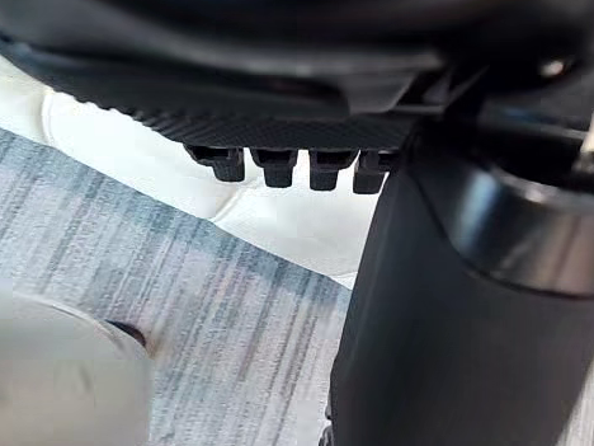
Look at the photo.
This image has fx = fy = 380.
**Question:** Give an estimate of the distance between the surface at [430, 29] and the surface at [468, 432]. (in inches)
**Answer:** 2.1 inches

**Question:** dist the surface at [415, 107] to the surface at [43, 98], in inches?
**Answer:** Estimated: 14.8 inches.

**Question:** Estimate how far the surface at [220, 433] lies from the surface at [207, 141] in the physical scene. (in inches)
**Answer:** Roughly 25.9 inches in a straight line.

